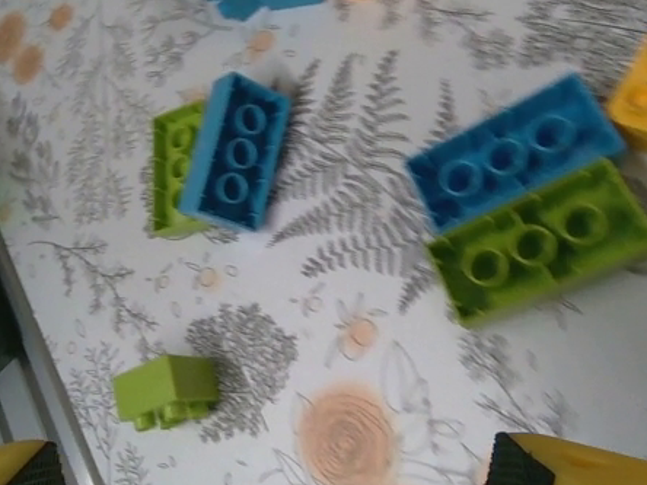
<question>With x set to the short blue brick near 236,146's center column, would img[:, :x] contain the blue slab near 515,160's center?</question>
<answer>no</answer>
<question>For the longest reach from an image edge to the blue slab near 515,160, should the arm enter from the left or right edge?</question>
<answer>left</answer>
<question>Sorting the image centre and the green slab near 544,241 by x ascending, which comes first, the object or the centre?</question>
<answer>the centre</answer>
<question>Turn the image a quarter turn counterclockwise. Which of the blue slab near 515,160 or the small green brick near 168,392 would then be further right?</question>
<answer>the small green brick</answer>
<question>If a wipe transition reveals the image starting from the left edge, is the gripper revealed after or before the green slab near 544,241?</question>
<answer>before</answer>
